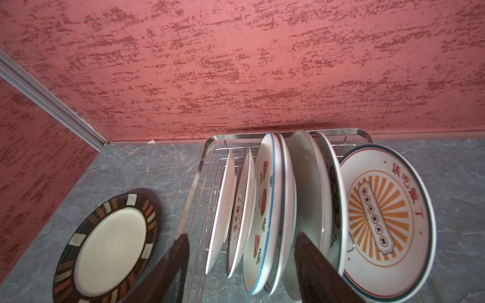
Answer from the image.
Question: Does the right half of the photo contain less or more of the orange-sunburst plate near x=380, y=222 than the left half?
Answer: more

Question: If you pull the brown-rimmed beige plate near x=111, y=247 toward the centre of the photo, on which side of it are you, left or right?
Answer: right

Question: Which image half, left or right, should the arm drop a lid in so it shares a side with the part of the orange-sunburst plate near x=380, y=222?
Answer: right

